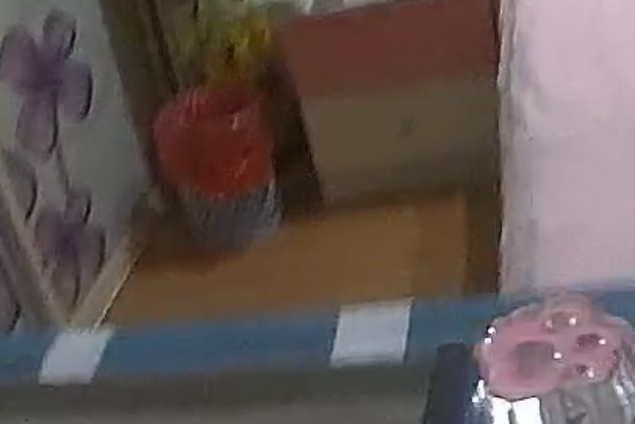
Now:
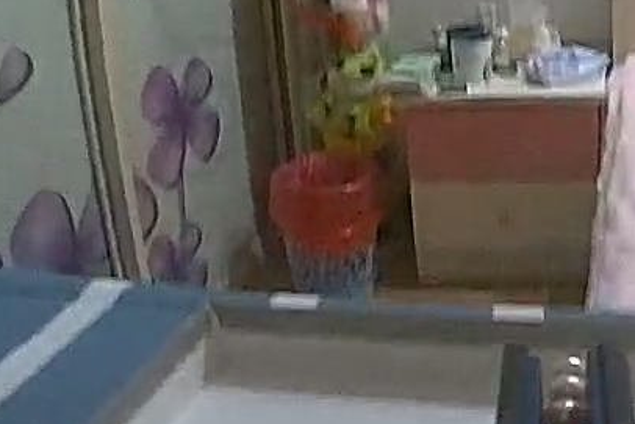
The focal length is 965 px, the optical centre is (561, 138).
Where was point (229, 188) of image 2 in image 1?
[112, 142]
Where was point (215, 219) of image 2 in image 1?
[103, 179]
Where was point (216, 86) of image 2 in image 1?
[81, 36]
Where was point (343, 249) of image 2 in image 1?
[241, 186]
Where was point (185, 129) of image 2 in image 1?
[53, 89]
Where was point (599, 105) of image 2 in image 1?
out of view
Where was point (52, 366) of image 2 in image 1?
out of view
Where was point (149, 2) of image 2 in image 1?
out of view
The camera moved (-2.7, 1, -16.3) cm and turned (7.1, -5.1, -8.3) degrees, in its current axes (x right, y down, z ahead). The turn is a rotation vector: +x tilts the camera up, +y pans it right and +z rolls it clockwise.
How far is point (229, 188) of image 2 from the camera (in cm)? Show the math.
Same point in image 1: (112, 142)
Lens distortion: too large to triangulate
Estimated depth: about 215.1 cm
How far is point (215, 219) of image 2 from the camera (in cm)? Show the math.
Same point in image 1: (103, 179)
Lens distortion: too large to triangulate
Estimated depth: about 207.3 cm
